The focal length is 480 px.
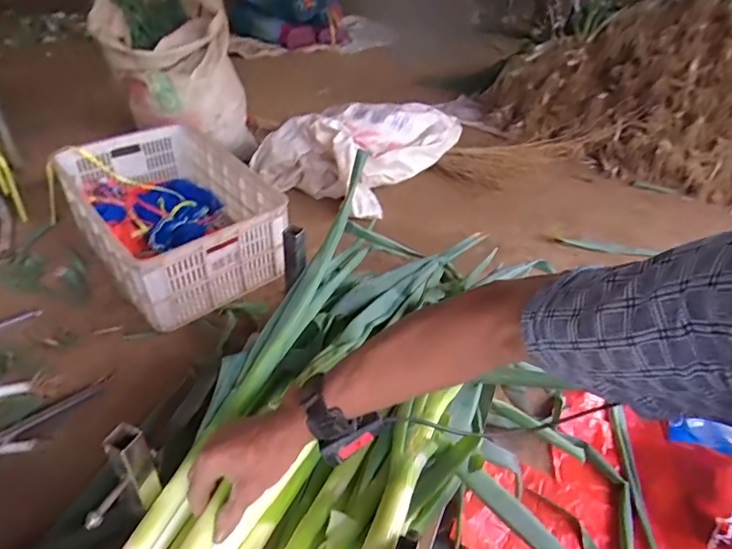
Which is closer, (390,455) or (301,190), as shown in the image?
(390,455)

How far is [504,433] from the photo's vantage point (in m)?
0.946

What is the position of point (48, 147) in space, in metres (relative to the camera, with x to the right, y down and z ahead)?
(-1.197, -0.479, 1.795)

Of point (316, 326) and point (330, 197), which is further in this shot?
point (330, 197)

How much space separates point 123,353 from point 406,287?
0.679 metres

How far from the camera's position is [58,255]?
1.308 m

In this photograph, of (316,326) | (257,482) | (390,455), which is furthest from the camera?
(316,326)

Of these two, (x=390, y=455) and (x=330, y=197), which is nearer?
(x=390, y=455)

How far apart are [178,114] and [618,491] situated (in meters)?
1.659

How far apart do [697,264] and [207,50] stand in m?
1.804

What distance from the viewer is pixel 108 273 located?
4.217ft

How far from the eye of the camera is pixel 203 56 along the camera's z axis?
1.655m

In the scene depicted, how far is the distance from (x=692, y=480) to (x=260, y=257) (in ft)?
3.299

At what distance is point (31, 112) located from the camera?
5.829 ft

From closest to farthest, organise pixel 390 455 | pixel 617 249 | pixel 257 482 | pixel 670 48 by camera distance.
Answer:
pixel 257 482, pixel 390 455, pixel 617 249, pixel 670 48

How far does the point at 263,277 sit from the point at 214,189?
409 mm

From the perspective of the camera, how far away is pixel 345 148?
1.482m

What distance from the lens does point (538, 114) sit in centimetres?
236.6

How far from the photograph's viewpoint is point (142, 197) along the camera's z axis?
1.394 meters

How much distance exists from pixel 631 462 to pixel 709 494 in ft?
0.387

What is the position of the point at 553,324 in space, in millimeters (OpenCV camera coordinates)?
(126, 34, 320)

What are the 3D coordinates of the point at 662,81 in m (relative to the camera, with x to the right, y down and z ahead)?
(1.347, -0.877, 2.163)

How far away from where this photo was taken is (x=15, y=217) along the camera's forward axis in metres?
1.368
